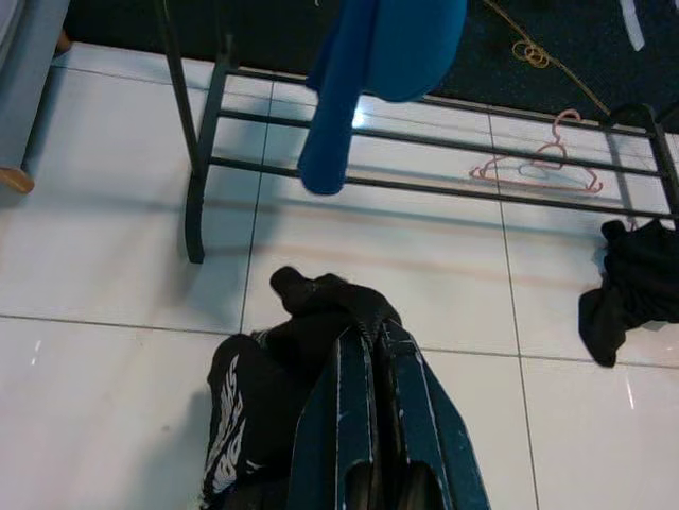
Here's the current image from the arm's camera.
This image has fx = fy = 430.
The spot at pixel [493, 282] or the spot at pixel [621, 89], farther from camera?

the spot at pixel [621, 89]

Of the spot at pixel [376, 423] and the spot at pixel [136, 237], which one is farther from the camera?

the spot at pixel [136, 237]

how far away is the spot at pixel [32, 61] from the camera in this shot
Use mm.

roughly 682 mm

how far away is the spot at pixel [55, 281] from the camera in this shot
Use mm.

roughly 760 mm

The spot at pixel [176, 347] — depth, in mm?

roughly 765 mm

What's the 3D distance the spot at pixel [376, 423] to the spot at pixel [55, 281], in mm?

roughly 858 mm

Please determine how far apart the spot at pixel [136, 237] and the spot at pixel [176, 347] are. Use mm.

roughly 225 mm

